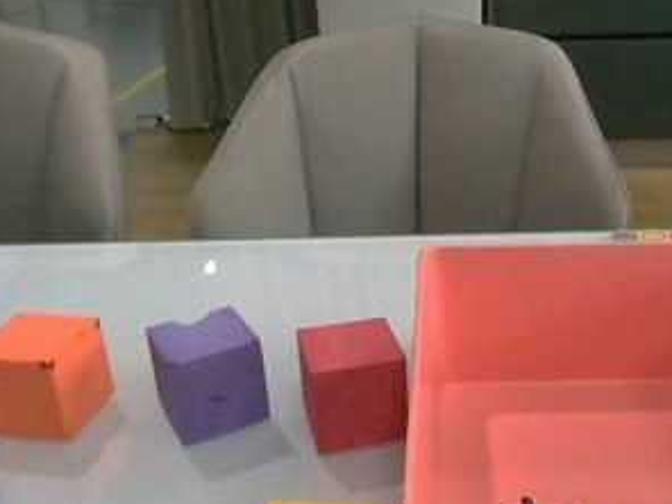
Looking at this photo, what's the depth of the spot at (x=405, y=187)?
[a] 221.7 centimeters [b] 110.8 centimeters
b

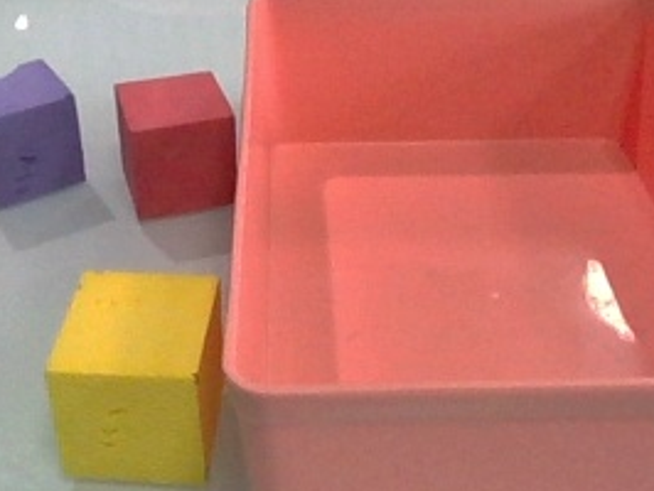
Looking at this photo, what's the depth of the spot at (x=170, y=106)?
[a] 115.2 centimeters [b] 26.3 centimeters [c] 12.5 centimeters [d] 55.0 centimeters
d

